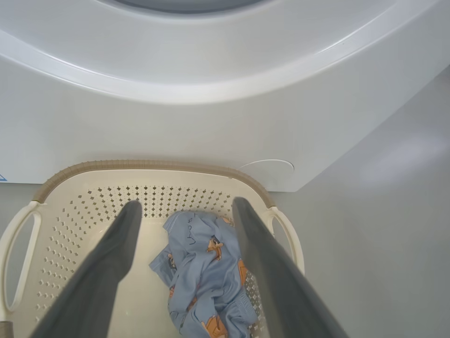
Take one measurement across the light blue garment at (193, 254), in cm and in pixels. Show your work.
True size ≈ 14.9 cm
Edges: (182, 211), (210, 318)
Apparent size = √((210 − 182)² + (318 − 211)²) = 111 px
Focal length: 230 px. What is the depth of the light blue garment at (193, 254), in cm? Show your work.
Distance from the camera = focal length × true size / apparent size = 230 × 14.9 / 111 = 30.9 cm
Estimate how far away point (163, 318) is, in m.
0.308
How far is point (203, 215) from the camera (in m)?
0.351
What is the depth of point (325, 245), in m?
0.430
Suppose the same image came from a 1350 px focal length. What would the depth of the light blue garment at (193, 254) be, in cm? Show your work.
Distance from the camera = focal length × true size / apparent size = 1350 × 14.9 / 111 = 181.2 cm
